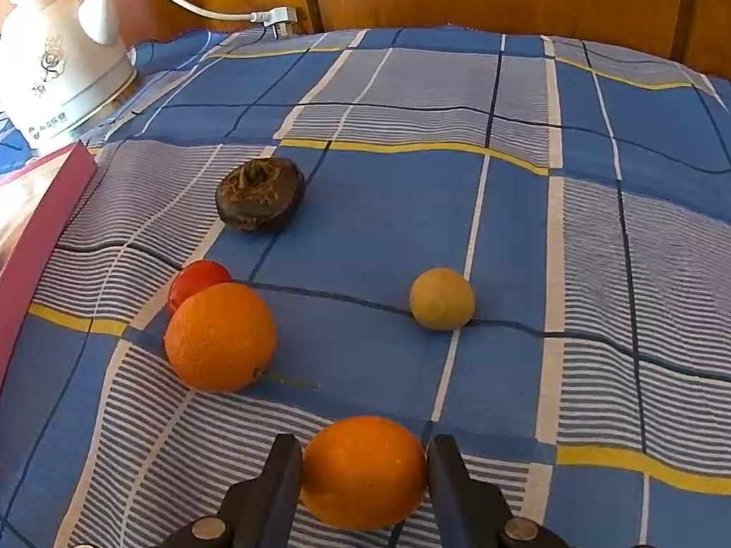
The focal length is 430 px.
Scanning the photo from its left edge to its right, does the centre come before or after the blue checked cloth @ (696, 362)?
before
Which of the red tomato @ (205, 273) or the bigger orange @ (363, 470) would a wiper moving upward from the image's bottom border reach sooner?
the bigger orange
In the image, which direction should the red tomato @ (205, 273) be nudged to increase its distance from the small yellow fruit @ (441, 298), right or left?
left
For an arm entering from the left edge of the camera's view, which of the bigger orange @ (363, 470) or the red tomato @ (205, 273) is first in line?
the red tomato
